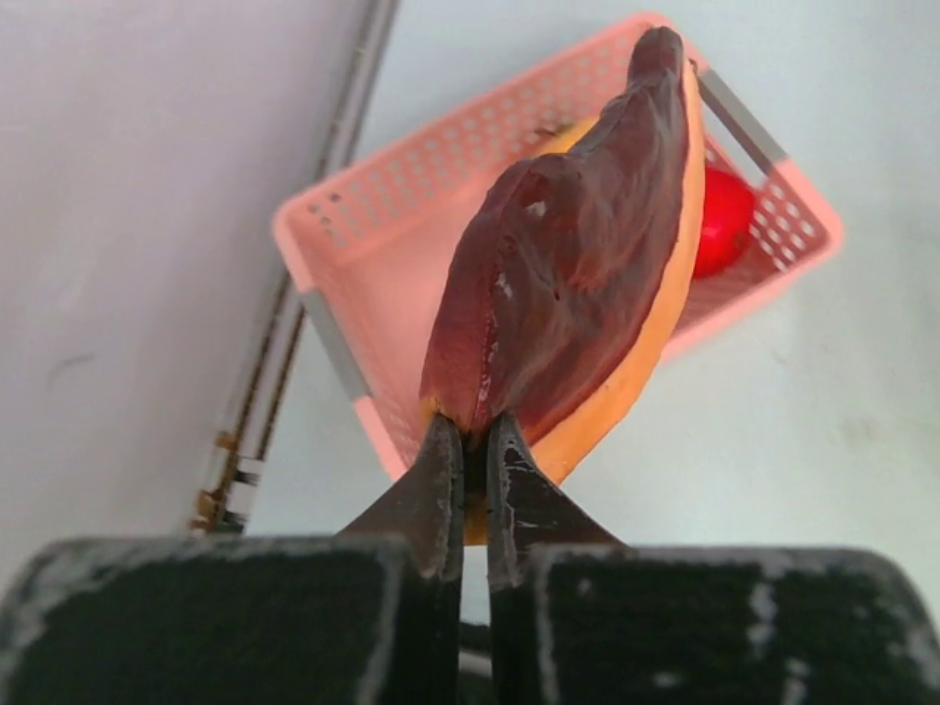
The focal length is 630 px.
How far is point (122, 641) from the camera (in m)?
0.03
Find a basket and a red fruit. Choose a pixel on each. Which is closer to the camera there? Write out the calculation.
Basket: pixel (369, 228), depth ~ 46.4 cm
Red fruit: pixel (729, 194), depth ~ 38.4 cm
Comparison: 38.4 < 46.4
Answer: red fruit
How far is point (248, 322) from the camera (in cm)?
52.2
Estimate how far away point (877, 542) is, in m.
0.38
